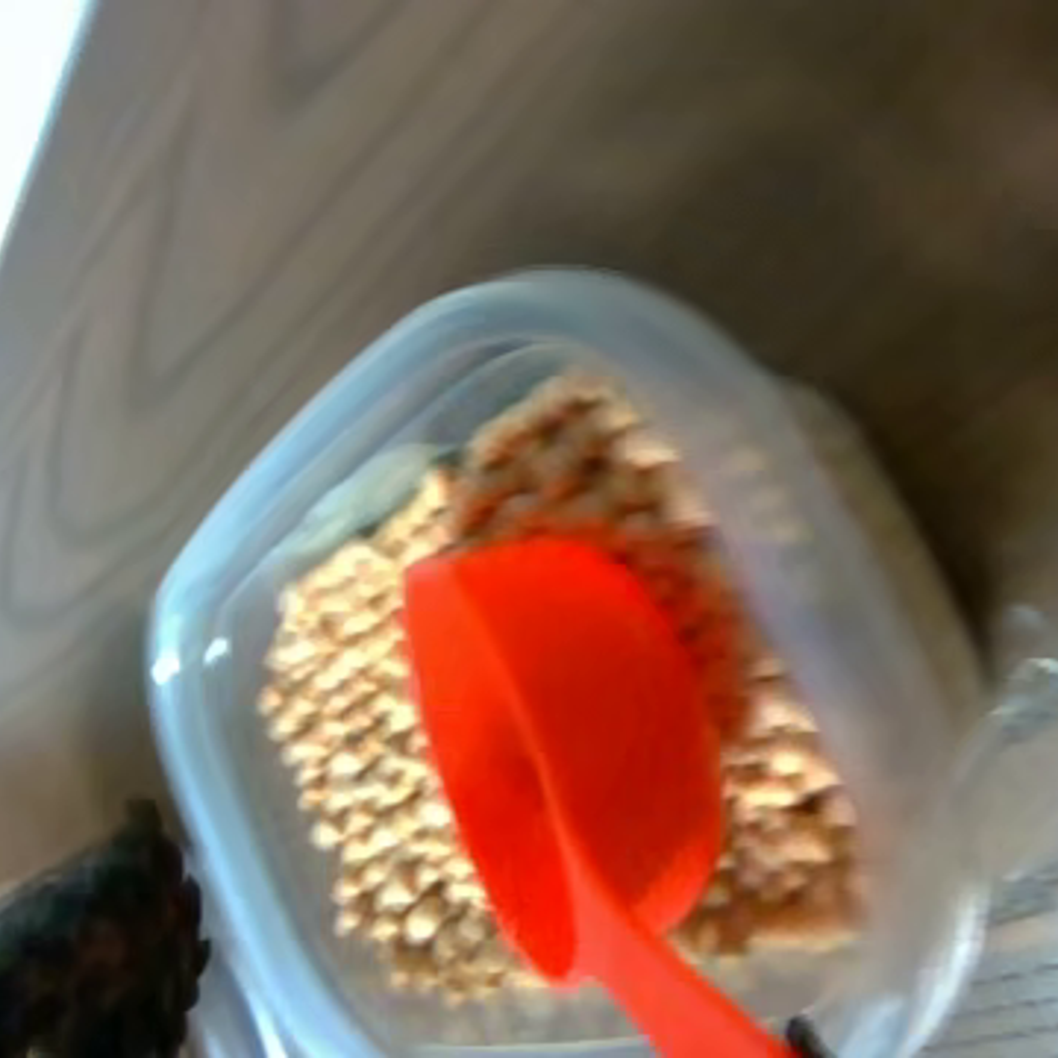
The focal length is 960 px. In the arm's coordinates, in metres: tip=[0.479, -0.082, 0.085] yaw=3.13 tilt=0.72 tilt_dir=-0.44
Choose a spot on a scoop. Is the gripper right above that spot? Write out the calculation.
Scoop: at (571, 733)
Going straight down, the gripper lands at: (813, 749)
Gap right in the picture ≈ -0.022 m
Gap up in the picture ≈ 0.005 m
Picture right, in the arm's axes = (cos(yaw), sin(yaw)) = (cos(3.13), sin(3.13)) = (-1.000, 0.012)
Picture up, in the arm's axes = (-sin(yaw), cos(yaw)) = (-0.012, -1.000)
Move = gap right × picture right + gap up × picture up = -0.022 × (-1.000, 0.012) + 0.005 × (-0.012, -1.000) = (0.022, -0.005) m
Goal = tip + move = (0.479, -0.082) + (0.022, -0.005) = (0.501, -0.087) m
Distance to move = √(0.022² + (-0.005)²) = 0.023 m
Lined up (within 0.02 m)? 0.023 ≥ 0.02, so no
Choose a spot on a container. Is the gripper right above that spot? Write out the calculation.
Container: at (844, 598)
Going straight down, the gripper lands at: (813, 749)
Gap right in the picture ≈ 0.011 m
Gap up in the picture ≈ 0.026 m
Picture right, in the arm's axes = (cos(yaw), sin(yaw)) = (cos(3.13), sin(3.13)) = (-1.000, 0.012)
Picture up, in the arm's axes = (-sin(yaw), cos(yaw)) = (-0.012, -1.000)
Move = gap right × picture right + gap up × picture up = 0.011 × (-1.000, 0.012) + 0.026 × (-0.012, -1.000) = (-0.011, -0.026) m
Goal = tip + move = (0.479, -0.082) + (-0.011, -0.026) = (0.468, -0.108) m
Distance to move = √((-0.011)² + (-0.026)²) = 0.028 m
Lined up (within 0.02 m)? 0.028 ≥ 0.02, so no
